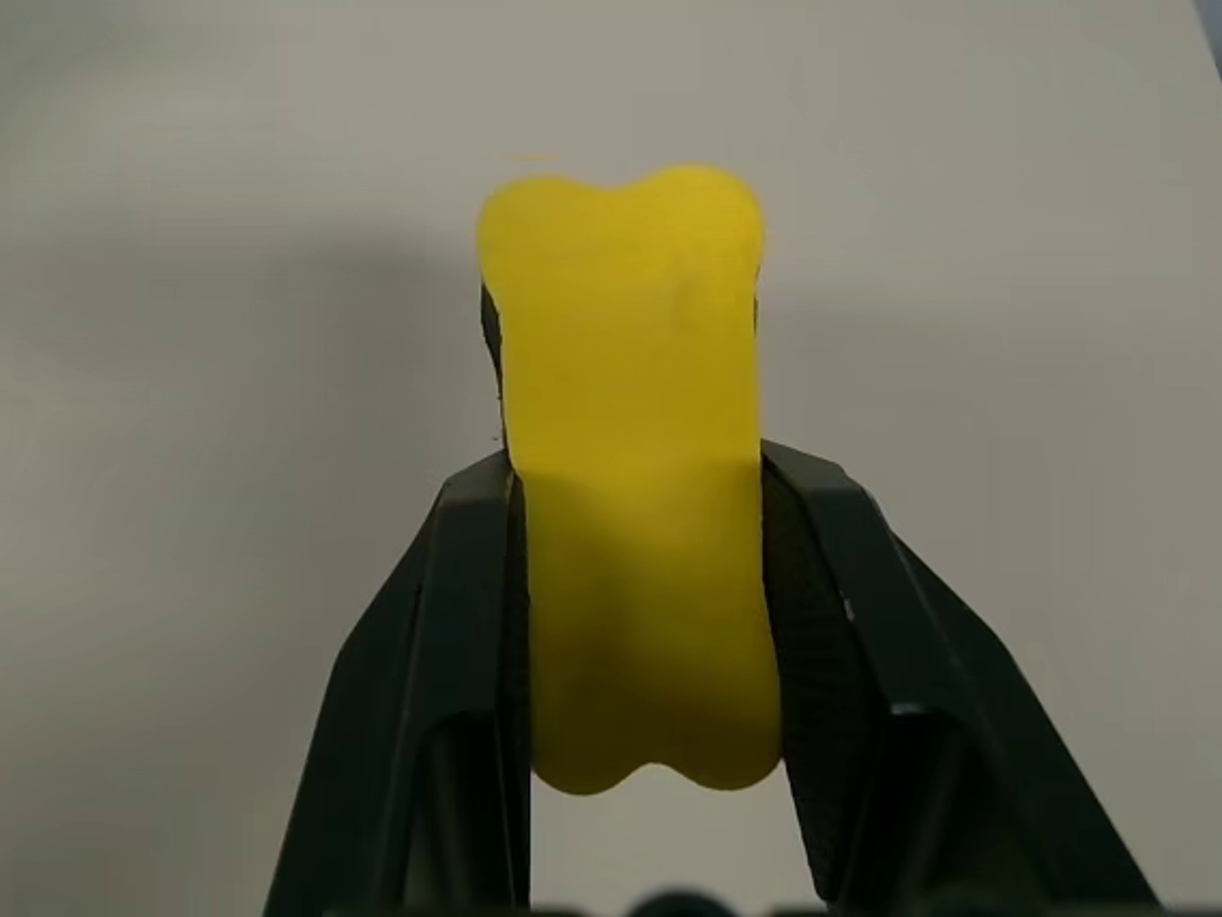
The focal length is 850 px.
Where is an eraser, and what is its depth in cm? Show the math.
Position in the image: (632, 467)
Edge pixels: (619, 185), (636, 767)
Size in the image = √((636 − 619)² + (767 − 185)²) = 582 px
Physical size ≈ 6.2 cm
Depth = focal length × physical size / size in the image = 850 × 6.2 / 582 = 9.1 cm
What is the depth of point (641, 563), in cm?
8.4
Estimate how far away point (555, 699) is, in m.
0.082
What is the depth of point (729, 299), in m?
0.093
